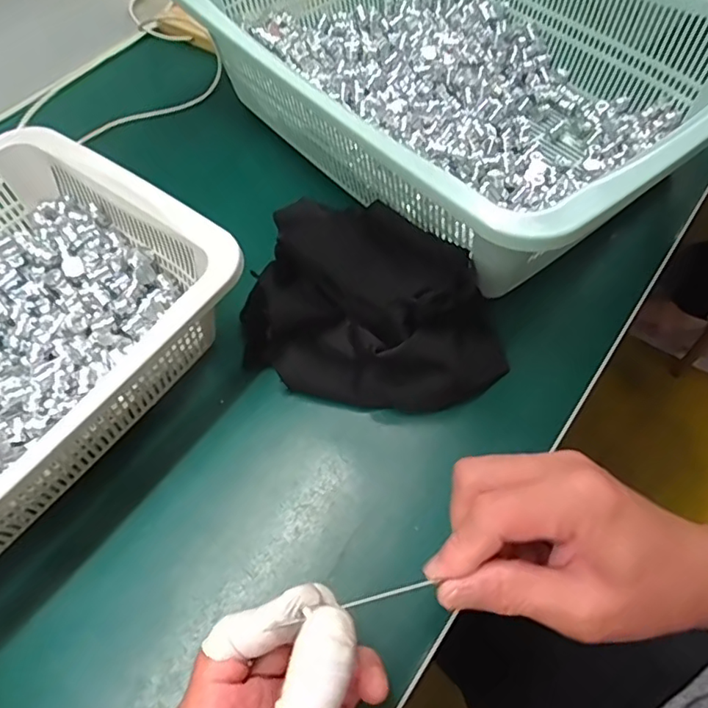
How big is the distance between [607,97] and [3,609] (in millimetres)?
634

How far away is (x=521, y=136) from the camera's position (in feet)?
1.708

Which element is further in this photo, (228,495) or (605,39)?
(605,39)

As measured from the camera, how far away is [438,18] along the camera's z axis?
61.2 cm

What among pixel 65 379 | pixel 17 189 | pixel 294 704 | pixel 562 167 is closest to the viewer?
pixel 294 704

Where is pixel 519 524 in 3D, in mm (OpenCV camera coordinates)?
(74, 76, 251)

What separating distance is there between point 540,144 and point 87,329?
41.6 centimetres

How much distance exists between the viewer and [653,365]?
1.391 m

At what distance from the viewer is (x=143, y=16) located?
0.643 meters

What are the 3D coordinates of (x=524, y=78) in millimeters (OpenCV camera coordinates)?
(172, -277, 568)

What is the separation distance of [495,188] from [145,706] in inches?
16.92

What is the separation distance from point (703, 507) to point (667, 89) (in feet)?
3.806

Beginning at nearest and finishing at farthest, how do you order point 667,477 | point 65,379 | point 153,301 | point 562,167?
point 65,379, point 153,301, point 562,167, point 667,477

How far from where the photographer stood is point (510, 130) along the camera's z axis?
52.2 centimetres

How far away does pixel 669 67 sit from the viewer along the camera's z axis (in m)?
0.490

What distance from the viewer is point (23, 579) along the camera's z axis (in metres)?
0.344

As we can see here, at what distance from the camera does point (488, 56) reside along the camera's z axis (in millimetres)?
566

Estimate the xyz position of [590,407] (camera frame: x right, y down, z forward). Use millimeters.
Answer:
(586, 134, 1398)

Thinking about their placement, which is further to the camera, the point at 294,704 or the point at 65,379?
the point at 65,379

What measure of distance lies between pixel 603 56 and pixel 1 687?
2.208 feet

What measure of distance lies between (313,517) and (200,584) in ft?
0.252

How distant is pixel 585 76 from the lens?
551mm

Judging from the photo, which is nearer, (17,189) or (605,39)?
(17,189)
